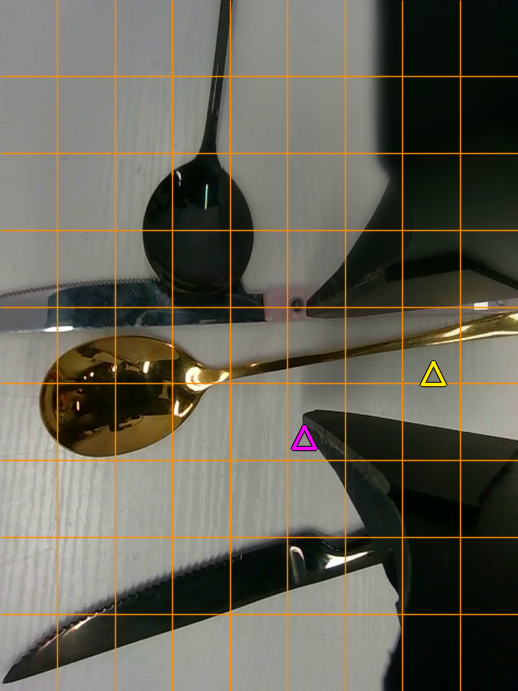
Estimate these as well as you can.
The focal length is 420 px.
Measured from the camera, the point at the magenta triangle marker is 17 cm away.
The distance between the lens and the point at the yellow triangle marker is 18 cm.
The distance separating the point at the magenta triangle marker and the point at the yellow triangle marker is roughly 6 cm.
